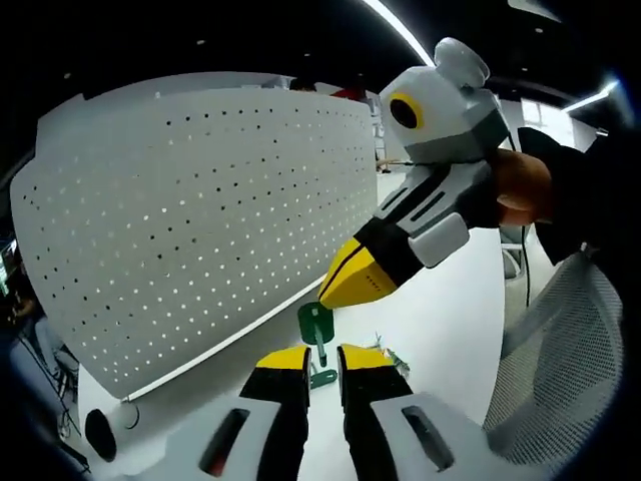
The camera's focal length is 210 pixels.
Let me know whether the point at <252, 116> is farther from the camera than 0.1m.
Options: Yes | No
Yes
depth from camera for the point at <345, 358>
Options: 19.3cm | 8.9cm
8.9cm
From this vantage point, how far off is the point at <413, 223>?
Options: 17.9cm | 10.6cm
10.6cm
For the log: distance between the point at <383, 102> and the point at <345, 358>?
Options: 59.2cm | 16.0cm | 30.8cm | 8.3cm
16.0cm
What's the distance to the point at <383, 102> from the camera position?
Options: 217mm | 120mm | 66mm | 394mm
120mm
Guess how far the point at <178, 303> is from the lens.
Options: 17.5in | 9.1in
9.1in
